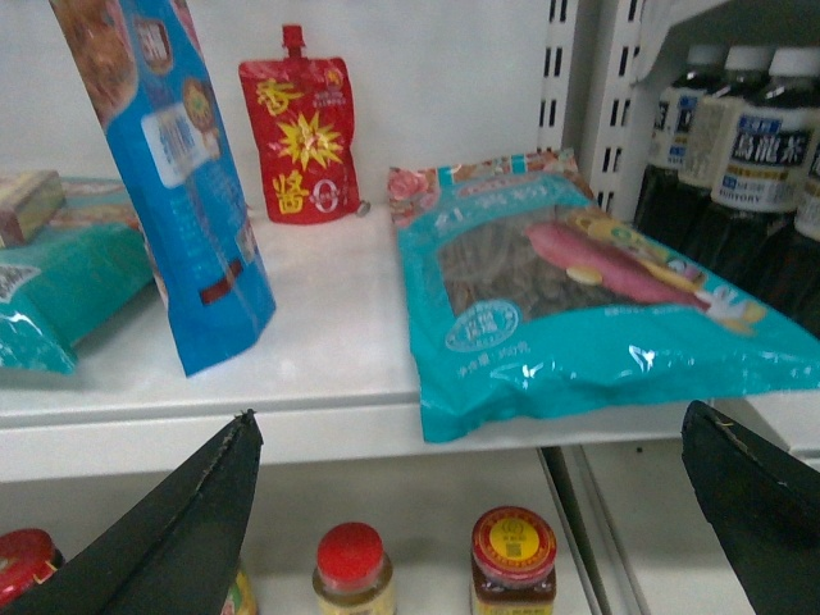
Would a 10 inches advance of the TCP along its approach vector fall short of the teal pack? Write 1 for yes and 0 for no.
0
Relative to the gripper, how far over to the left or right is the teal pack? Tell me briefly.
Just about 3.2 inches to the right.
